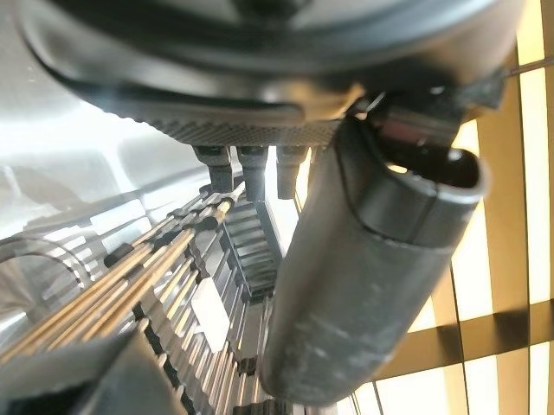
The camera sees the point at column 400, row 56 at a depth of 45 mm.
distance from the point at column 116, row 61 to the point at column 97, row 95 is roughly 13 mm
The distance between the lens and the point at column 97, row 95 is 59 mm.
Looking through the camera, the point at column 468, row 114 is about 54 mm away.
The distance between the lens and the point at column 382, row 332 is 55 mm.
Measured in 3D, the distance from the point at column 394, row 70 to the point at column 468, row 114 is 20 mm.
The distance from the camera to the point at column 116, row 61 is 51 mm.
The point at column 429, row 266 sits 48 mm from the camera.
